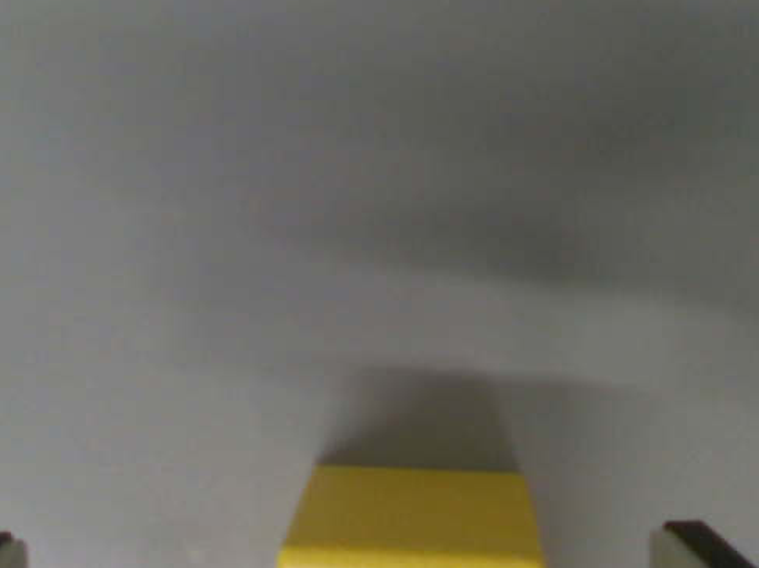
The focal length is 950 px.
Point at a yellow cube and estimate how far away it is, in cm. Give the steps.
Location: (365, 521)
Edges: (294, 521), (534, 521)
Size in pixels = 534 - 294 = 240 px
Actual size ~ 4.2 cm
Depth = focal length * actual size / size in pixels = 950 * 4.2 / 240 = 16.6 cm
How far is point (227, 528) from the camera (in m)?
0.202
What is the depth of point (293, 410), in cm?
20.0
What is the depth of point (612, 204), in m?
0.193
